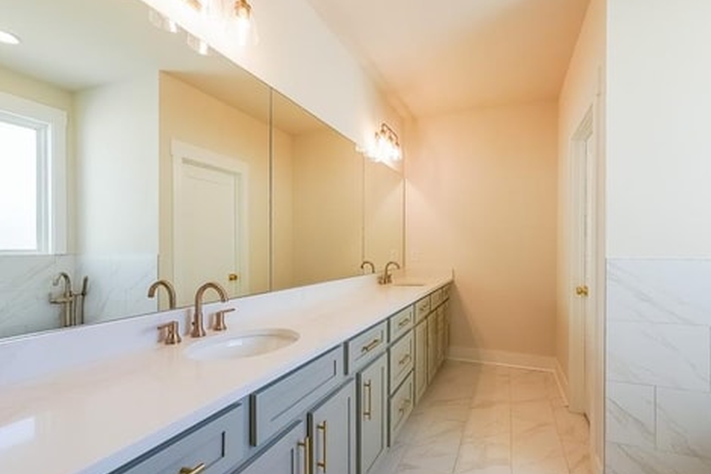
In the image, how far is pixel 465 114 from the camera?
3.61 m

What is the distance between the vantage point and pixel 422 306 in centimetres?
245

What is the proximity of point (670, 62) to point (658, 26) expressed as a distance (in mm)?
170

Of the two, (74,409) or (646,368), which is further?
(646,368)

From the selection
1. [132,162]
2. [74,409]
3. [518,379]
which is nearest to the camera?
[74,409]

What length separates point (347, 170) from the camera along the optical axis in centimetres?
261

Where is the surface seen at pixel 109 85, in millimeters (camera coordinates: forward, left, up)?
(1180, 746, 457)

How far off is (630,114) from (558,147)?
1733mm

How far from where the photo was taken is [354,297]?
7.73ft

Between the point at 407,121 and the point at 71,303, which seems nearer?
the point at 71,303

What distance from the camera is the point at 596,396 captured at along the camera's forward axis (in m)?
1.68

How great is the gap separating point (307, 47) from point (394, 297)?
1.58 meters

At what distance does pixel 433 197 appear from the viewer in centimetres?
367

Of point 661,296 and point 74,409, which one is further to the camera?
point 661,296

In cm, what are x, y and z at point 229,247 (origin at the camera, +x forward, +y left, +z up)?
(161, 54, -5)

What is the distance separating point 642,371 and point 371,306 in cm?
130

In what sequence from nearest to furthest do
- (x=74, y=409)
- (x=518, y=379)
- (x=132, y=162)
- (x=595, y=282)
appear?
(x=74, y=409) < (x=132, y=162) < (x=595, y=282) < (x=518, y=379)

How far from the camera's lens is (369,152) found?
2.98 metres

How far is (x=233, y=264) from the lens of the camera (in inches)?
63.8

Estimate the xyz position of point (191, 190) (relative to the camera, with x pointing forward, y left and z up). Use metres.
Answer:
(1.45, 0.63, 0.17)

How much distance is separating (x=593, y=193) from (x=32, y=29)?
2.56m

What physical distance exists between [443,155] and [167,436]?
3.47 m

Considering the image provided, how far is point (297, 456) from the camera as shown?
1065 mm
